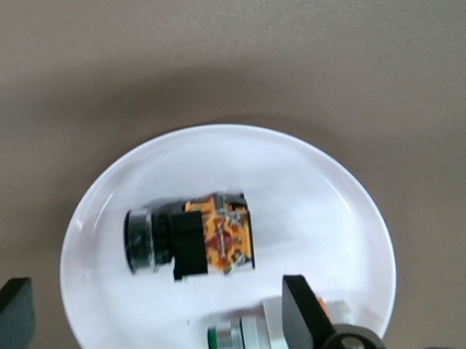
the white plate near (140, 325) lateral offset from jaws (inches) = left 0.6
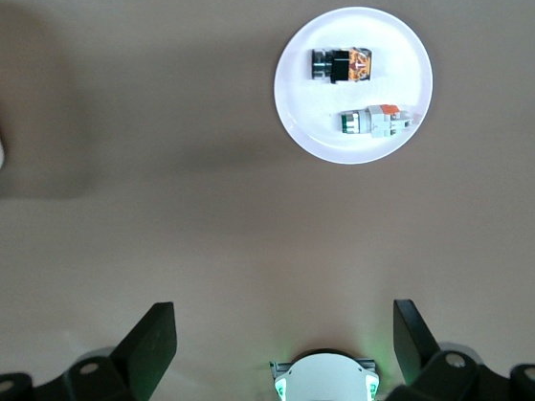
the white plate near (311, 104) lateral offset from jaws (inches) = right 0.7
